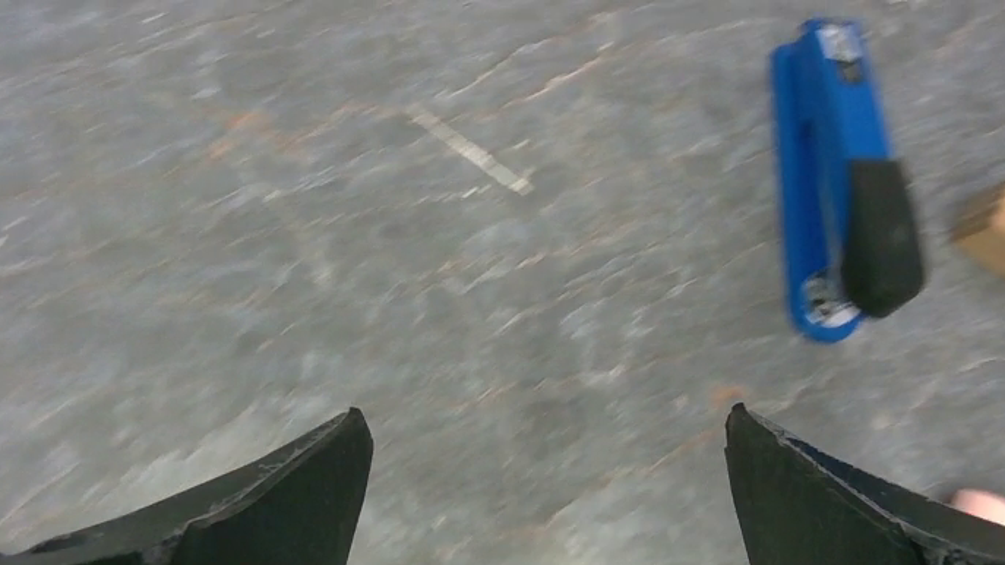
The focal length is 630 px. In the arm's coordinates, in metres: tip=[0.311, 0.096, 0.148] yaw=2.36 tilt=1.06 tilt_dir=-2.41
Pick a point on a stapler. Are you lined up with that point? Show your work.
Stapler: pixel (846, 208)
Where the gripper would land if lowered vertically: (519, 441)
Offset right in the image: about 0.135 m
Offset up in the image: about 0.096 m
Image right, in the arm's axes = (cos(yaw), sin(yaw)) = (cos(2.36), sin(2.36)) = (-0.710, 0.704)
Image up, in the arm's axes = (-sin(yaw), cos(yaw)) = (-0.704, -0.710)
Move = offset right * image right + offset up * image up = 0.135 * (-0.710, 0.704) + 0.096 * (-0.704, -0.710) = (-0.163, 0.027) m
New position = tip + move = (0.311, 0.096) + (-0.163, 0.027) = (0.148, 0.123) m
Distance to move = sqrt((-0.163)^2 + 0.027^2) = 0.165 m
Lined up (within 0.02 m)? 0.165 >= 0.02, so no
